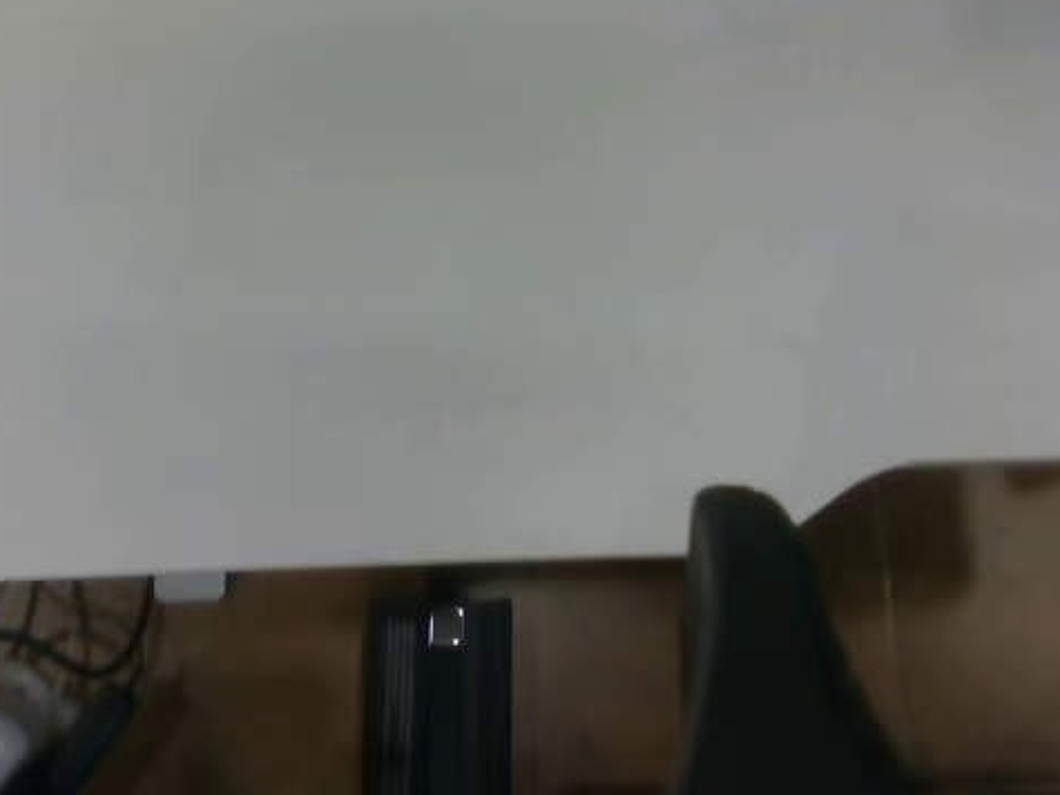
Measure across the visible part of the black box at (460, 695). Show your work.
True size ≈ 12.3 cm
Edge pixels: (367, 695), (512, 695)
Size in the image = 512 - 367 = 145 px
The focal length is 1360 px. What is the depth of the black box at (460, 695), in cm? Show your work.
Depth = focal length * true size / size in the image = 1360 * 12.3 / 145 = 115.4 cm
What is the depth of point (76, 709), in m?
1.174
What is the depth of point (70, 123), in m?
0.427
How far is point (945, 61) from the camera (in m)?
0.440
